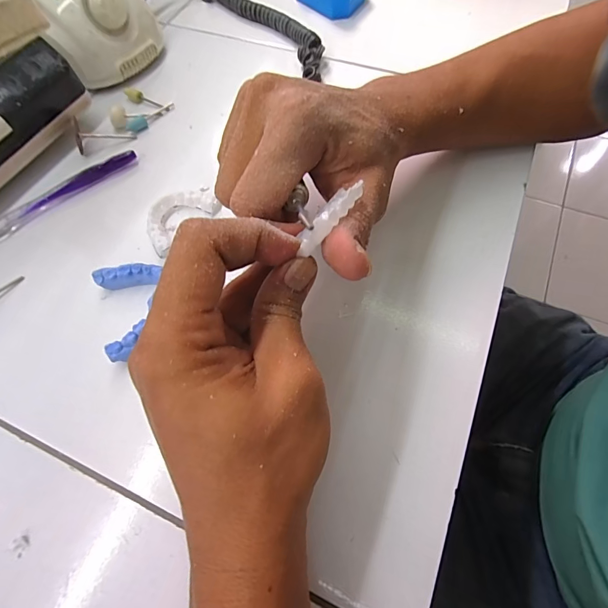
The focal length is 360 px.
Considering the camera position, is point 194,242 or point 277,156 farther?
point 277,156

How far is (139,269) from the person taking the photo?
0.240 metres

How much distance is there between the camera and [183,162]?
305 mm

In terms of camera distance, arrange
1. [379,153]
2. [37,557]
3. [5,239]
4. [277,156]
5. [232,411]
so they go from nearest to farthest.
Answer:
[232,411] < [277,156] < [379,153] < [5,239] < [37,557]

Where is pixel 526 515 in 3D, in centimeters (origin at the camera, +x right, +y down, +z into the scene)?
(21.5, 20.5, 34.5)

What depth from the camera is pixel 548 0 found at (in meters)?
0.409

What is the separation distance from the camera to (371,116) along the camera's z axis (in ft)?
0.622

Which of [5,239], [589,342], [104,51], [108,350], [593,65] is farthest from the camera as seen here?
[589,342]

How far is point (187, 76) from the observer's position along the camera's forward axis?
357mm

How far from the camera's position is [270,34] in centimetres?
37.7

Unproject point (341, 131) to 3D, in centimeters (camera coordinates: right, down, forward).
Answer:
(1.8, -8.4, 17.3)

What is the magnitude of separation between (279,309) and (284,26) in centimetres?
35.8

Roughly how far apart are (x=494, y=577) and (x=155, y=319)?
417 mm

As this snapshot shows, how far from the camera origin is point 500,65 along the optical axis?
235mm

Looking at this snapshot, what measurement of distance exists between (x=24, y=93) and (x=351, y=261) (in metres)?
0.299

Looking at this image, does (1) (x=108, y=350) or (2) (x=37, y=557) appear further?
(2) (x=37, y=557)

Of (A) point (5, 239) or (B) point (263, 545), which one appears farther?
(A) point (5, 239)

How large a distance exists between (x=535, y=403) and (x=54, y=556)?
71.2 cm

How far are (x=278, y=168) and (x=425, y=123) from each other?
114 mm

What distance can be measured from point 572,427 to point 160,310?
36.6 centimetres

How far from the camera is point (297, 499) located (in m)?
0.135

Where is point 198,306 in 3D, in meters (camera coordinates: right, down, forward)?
(-0.039, 0.001, 0.132)

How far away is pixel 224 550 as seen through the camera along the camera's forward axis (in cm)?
12.7
